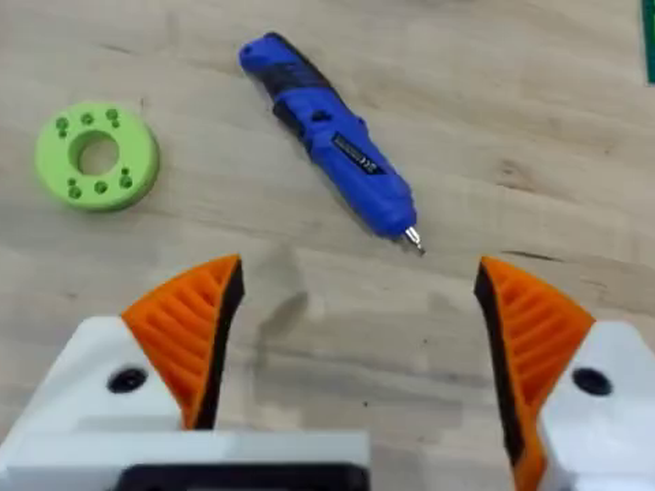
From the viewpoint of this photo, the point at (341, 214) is 17.2 inches away.
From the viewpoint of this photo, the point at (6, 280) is 15.9 inches away.
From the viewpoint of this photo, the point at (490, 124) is 17.9 inches away.
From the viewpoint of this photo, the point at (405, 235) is 16.9 inches away.
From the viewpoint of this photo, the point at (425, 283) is 17.6 inches away.
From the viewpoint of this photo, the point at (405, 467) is 17.5 inches away.
